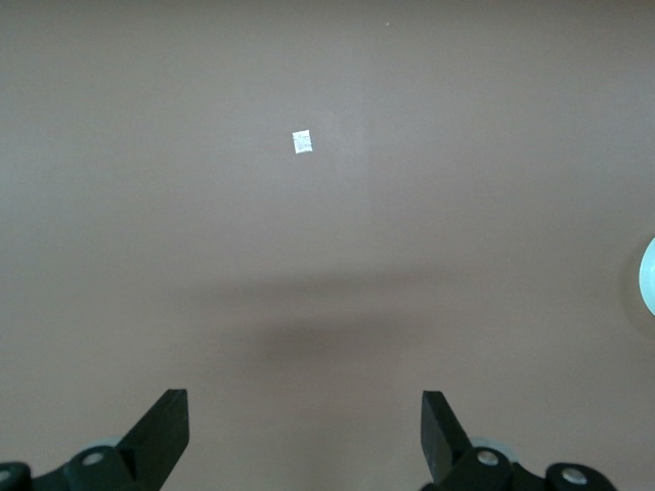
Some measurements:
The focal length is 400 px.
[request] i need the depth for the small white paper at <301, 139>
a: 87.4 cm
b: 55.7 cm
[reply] b
